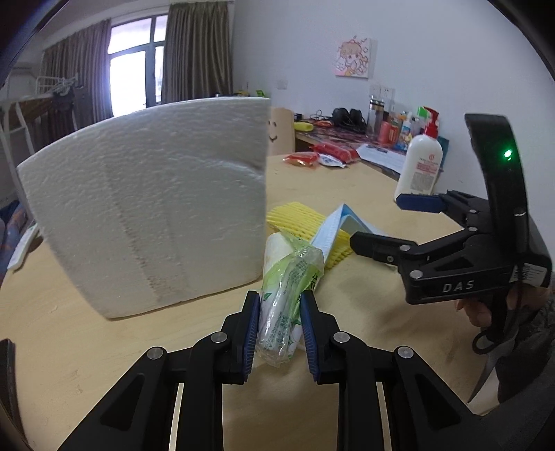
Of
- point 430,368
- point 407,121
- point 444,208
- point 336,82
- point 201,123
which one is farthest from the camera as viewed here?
point 336,82

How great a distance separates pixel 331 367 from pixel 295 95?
79.54 inches

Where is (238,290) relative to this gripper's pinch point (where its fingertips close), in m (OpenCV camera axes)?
(-0.038, 0.012, 0.066)

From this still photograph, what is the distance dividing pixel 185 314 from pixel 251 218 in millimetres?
104

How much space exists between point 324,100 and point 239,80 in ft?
6.488

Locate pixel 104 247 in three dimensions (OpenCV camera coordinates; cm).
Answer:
(-11.8, 0.4, 10.8)

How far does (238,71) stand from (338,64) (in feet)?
6.974

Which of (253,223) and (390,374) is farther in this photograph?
(253,223)

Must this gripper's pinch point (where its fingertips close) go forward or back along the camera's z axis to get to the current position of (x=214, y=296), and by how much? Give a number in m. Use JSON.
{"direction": "forward", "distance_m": 0.058}

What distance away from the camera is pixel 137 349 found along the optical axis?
0.441 feet

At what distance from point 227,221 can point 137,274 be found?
0.081 metres

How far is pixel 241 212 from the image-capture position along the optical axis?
149 millimetres

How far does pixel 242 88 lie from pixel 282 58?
3.700 ft

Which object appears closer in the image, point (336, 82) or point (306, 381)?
point (306, 381)

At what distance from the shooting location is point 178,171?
10.9 centimetres

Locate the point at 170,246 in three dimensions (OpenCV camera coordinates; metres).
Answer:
(-0.076, 0.003, 0.136)

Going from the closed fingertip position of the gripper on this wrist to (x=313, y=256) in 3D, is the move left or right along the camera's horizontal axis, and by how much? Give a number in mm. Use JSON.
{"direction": "right", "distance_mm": 20}

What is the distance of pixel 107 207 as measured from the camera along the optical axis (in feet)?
0.316

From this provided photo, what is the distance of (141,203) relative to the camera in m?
0.107

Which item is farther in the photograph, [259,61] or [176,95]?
[176,95]

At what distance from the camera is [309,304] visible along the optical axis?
0.340ft

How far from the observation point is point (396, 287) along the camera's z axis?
20.6cm

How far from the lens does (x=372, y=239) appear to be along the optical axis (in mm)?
142

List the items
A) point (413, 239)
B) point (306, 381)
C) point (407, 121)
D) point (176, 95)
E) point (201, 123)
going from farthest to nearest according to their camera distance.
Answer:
point (176, 95), point (407, 121), point (413, 239), point (306, 381), point (201, 123)

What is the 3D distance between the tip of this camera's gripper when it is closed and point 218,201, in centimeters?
7.3

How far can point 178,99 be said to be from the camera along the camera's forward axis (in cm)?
245.1

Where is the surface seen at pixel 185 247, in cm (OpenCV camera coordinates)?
(-6.7, 0.4, 14.3)
